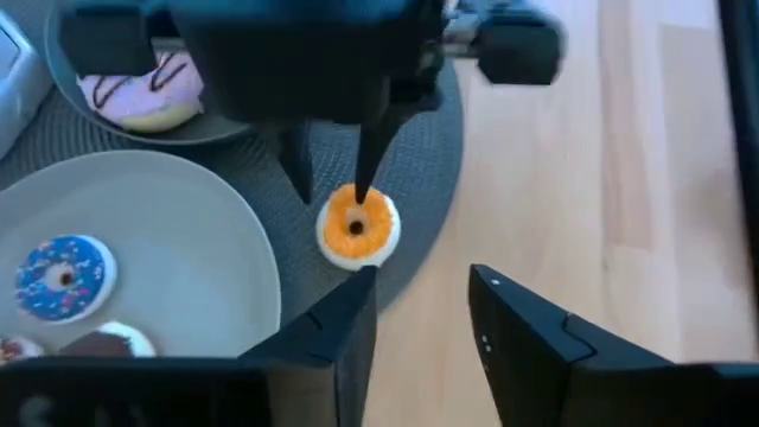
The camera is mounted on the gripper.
In this picture, the round dark placemat at <418, 176> is positioned, with respect to the blue sprinkled donut at <67, 272>, to the right.
The side of the image the small orange-topped donut at <357, 227> must move toward to reach the blue sprinkled donut at <67, 272> is the left.
Toward the round dark placemat at <418, 176>, the blue sprinkled donut at <67, 272> must move in the image in this vertical direction: up.
